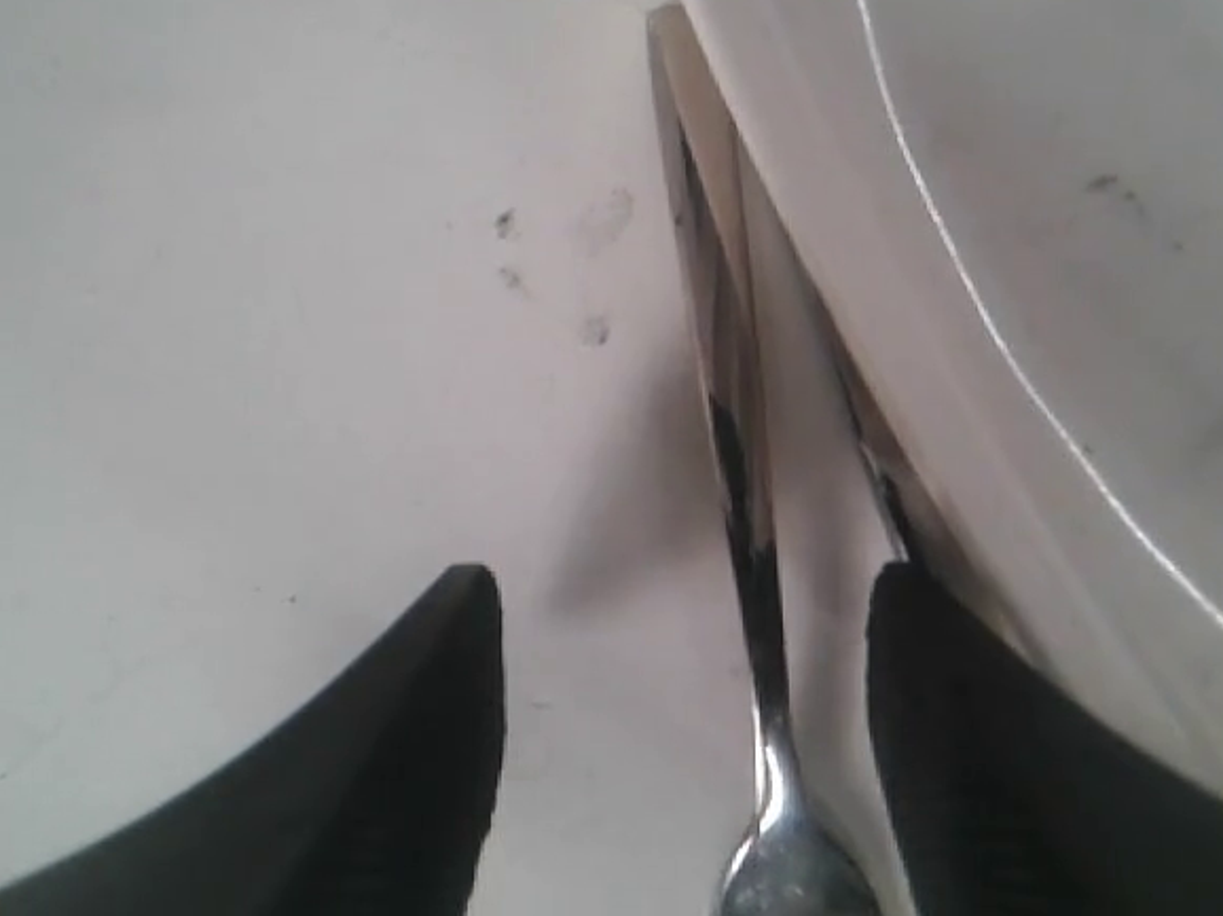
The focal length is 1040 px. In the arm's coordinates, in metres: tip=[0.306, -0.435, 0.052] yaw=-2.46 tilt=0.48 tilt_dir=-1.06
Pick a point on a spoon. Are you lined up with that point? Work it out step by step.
Spoon: pixel (790, 868)
Where the gripper would land: (674, 620)
Gap right in the picture: about 0.015 m
Gap up in the picture: about -0.031 m
Picture right, in the arm's axes = (cos(yaw), sin(yaw)) = (cos(-2.46), sin(-2.46)) = (-0.777, -0.630)
Picture up, in the arm's axes = (-sin(yaw), cos(yaw)) = (0.630, -0.777)
Move = gap right * picture right + gap up * picture up = 0.015 * (-0.777, -0.630) + (-0.031) * (0.630, -0.777) = (-0.031, 0.015) m
New position = tip + move = (0.306, -0.435) + (-0.031, 0.015) = (0.275, -0.420) m
Length of the move = sqrt((-0.031)^2 + 0.015^2) = 0.034 m
Lined up (within 0.02 m)? 0.034 >= 0.02, so no
